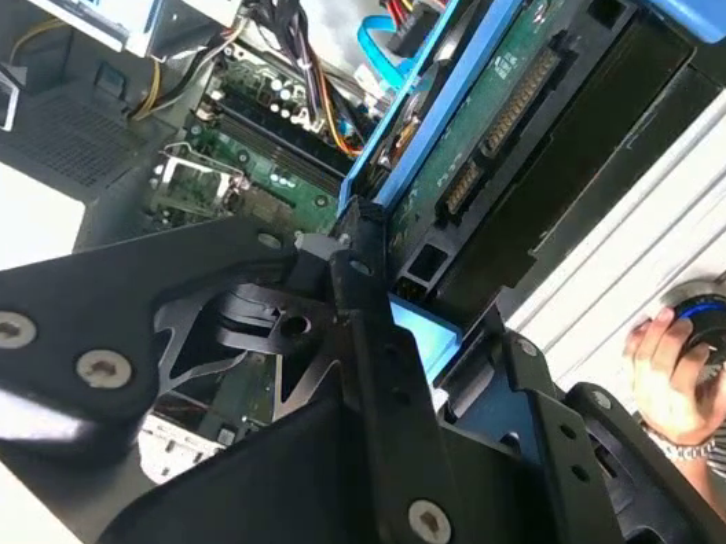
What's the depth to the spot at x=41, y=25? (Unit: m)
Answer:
0.361
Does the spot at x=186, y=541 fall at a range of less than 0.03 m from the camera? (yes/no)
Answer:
no
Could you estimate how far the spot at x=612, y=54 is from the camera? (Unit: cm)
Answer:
10.3
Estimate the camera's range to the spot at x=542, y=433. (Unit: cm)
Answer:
9.0
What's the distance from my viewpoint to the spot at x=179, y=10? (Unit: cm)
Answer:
29.5
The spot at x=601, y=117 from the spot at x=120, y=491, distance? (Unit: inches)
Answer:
4.1
